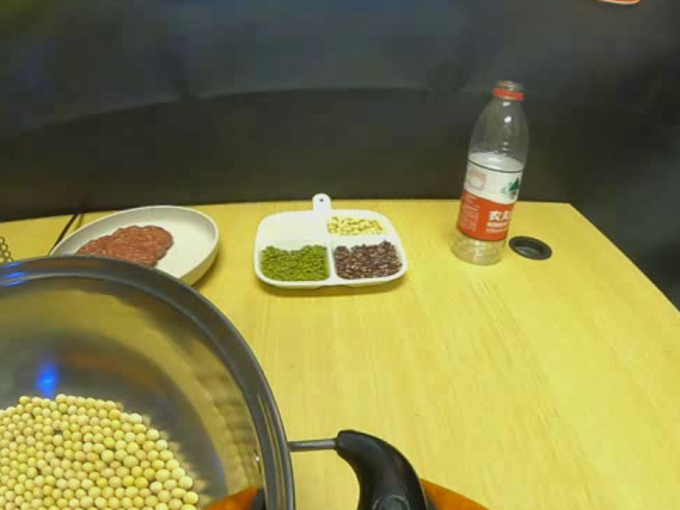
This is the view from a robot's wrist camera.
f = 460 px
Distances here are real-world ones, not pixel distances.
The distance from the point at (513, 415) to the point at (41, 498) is 32.3 cm.
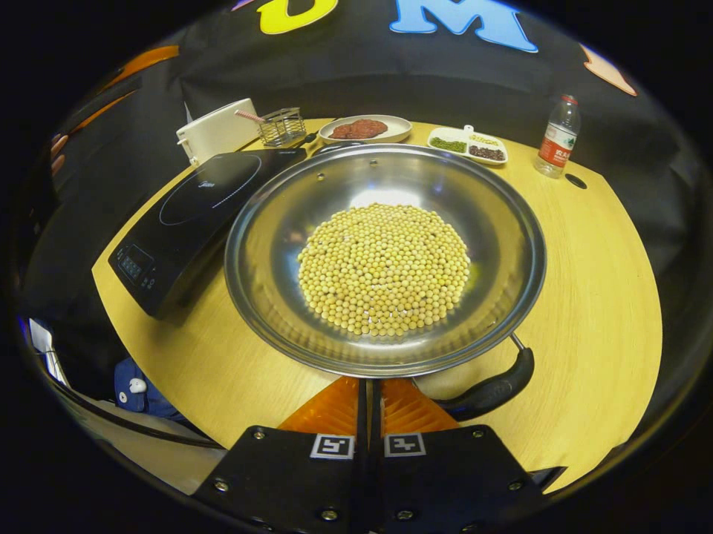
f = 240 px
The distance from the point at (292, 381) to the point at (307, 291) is 9.6 cm.
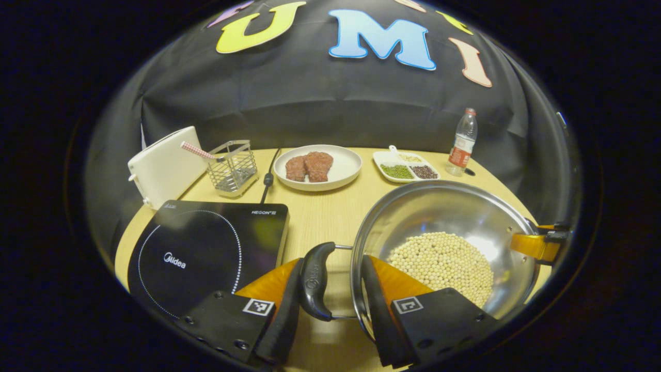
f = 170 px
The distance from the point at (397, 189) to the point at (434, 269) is 12.9 cm.
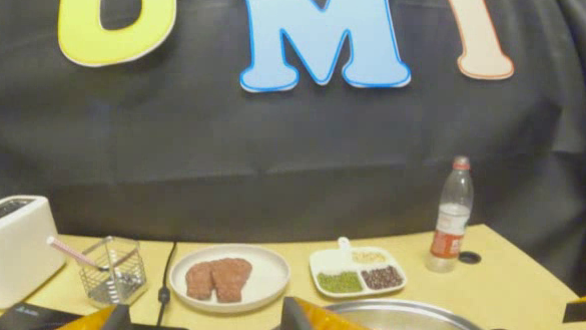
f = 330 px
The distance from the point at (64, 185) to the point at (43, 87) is 28.1 cm.
